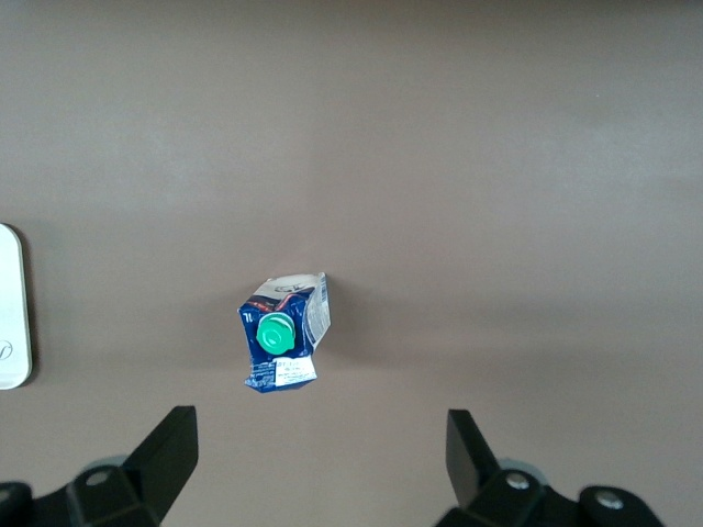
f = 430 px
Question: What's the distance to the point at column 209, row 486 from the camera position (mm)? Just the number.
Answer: 584

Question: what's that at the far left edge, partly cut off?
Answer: a white object with rounded corners

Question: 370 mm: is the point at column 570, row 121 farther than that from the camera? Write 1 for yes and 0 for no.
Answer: 1

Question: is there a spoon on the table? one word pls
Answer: no

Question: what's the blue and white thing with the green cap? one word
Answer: carton

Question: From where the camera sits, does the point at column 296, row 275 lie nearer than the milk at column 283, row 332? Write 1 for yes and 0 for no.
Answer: 0

